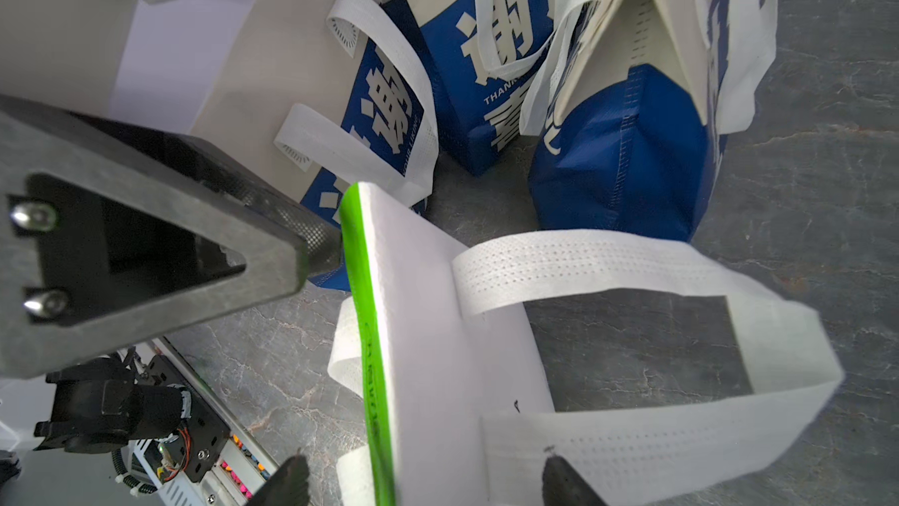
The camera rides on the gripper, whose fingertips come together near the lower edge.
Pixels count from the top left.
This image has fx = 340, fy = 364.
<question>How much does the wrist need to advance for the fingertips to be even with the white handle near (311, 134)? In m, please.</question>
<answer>Approximately 0.159 m.</answer>
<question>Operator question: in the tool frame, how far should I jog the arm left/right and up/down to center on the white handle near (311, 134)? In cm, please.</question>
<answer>6.9 cm left and 7.4 cm up.</answer>
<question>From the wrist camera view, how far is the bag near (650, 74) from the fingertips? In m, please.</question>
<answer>Approximately 0.229 m.</answer>
